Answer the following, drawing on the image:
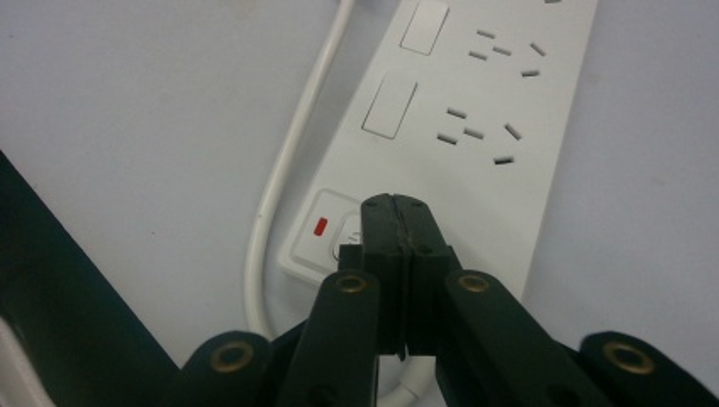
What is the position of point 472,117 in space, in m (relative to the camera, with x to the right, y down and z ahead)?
(0.046, -0.035, 0.150)

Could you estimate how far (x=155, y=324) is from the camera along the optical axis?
0.149 m

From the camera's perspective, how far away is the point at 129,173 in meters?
0.170

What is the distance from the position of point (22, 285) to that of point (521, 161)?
211 millimetres

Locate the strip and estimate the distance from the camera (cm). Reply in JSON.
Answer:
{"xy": [473, 128], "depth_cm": 14.8}

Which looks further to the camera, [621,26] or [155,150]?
[621,26]

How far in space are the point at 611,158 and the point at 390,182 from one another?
0.110m

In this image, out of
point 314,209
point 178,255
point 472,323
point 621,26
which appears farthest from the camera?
point 621,26

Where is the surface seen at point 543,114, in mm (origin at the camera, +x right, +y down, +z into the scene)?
(75, -36, 150)

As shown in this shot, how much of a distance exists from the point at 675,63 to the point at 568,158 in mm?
83

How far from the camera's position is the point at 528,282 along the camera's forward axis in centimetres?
15.2

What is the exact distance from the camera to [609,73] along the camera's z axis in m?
0.186

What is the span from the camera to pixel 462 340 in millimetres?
62

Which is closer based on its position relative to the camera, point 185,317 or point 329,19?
point 185,317

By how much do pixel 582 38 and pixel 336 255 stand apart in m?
0.145

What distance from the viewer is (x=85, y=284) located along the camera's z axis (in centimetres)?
15.4

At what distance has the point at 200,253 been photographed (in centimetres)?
15.8

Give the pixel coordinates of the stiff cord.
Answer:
[272, 195]

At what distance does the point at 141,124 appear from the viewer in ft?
0.587
